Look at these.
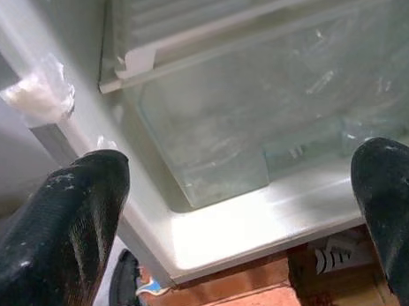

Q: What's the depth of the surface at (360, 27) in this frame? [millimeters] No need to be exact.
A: roughly 352 millimetres
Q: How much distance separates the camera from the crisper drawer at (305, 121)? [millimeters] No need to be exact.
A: roughly 432 millimetres
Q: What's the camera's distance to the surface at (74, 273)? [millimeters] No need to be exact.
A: roughly 70 millimetres
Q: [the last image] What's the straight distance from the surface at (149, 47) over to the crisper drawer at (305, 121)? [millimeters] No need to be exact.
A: roughly 209 millimetres
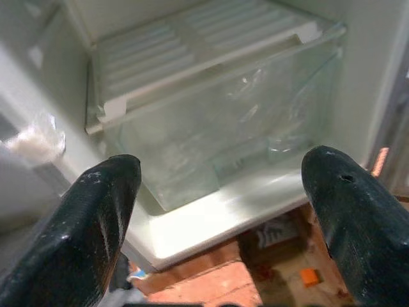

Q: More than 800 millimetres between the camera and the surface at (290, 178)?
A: no
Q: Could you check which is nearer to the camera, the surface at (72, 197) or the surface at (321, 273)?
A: the surface at (72, 197)
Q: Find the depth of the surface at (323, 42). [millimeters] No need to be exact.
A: roughly 357 millimetres
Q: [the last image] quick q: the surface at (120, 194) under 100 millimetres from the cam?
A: yes
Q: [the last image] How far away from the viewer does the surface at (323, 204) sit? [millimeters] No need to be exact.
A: roughly 86 millimetres
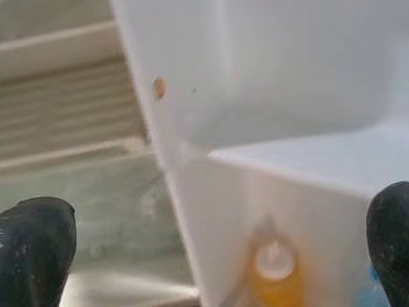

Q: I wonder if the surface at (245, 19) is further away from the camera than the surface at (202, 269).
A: no
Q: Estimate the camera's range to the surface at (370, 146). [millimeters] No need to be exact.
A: roughly 334 millimetres
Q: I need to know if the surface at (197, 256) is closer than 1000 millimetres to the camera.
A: yes
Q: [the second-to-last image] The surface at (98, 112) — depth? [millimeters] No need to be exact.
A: roughly 320 millimetres
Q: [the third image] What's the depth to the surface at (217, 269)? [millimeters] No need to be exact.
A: roughly 478 millimetres
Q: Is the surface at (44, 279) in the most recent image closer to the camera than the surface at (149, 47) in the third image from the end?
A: yes
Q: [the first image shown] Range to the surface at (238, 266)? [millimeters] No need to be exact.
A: roughly 480 millimetres
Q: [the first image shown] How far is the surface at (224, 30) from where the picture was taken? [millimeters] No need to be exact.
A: roughly 329 millimetres
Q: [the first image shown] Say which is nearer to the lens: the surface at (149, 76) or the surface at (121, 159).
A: the surface at (121, 159)
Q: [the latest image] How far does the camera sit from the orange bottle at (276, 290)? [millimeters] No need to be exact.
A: roughly 485 millimetres
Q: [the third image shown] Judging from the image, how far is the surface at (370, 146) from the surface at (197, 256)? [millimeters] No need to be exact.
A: roughly 200 millimetres
